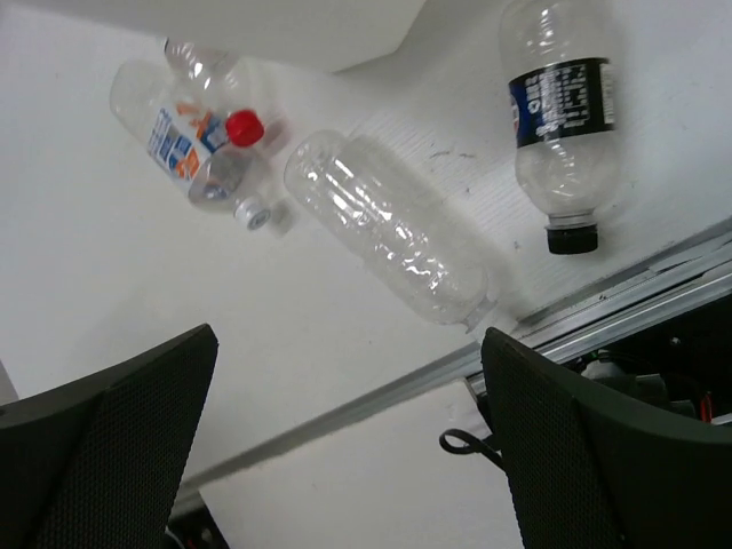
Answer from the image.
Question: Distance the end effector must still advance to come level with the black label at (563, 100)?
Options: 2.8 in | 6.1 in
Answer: 6.1 in

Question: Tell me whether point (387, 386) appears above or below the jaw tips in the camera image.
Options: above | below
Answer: below

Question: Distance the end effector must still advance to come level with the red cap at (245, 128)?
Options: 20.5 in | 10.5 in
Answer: 10.5 in

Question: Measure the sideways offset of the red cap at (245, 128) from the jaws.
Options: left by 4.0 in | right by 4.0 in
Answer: left by 4.0 in

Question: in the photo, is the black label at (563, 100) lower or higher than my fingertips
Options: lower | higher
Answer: higher

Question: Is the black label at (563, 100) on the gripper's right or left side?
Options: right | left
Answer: right

